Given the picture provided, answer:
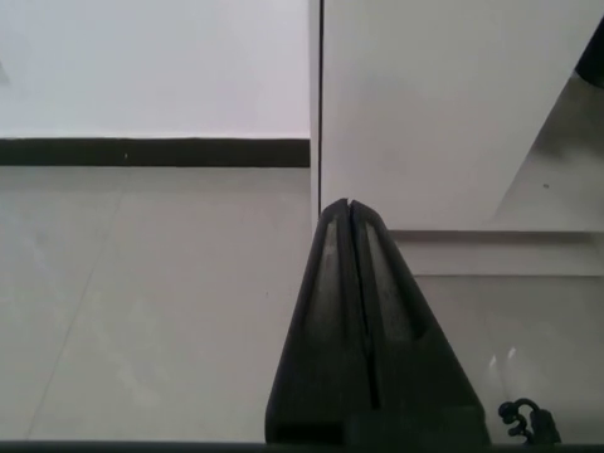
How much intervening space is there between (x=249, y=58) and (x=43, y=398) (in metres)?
0.606

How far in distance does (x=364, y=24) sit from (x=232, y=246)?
1.531ft

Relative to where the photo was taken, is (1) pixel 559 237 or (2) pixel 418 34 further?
(1) pixel 559 237

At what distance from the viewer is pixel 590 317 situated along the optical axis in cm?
64.7

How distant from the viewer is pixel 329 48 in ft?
1.233

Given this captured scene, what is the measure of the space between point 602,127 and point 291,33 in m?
0.541

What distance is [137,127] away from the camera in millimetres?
780

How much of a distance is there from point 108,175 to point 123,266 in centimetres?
22.4

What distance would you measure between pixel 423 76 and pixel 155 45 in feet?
1.532

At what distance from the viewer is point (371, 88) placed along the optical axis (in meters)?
0.408

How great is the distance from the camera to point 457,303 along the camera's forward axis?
66.6 cm

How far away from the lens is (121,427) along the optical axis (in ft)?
1.825

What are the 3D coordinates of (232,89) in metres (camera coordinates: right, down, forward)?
(-0.124, -0.240, 0.716)

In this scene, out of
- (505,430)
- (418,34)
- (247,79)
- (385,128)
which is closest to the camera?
(418,34)

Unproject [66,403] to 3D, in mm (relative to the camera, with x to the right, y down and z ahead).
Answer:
(-339, 254, 580)

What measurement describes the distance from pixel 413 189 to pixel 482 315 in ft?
0.922

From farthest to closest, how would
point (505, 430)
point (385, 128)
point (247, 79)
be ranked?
point (247, 79) > point (505, 430) > point (385, 128)

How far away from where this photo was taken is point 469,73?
39.3cm

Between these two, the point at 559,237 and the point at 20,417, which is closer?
the point at 20,417

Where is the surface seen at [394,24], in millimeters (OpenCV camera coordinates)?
(82, -181, 359)

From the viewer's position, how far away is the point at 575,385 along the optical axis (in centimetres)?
58.3

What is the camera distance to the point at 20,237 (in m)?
0.749
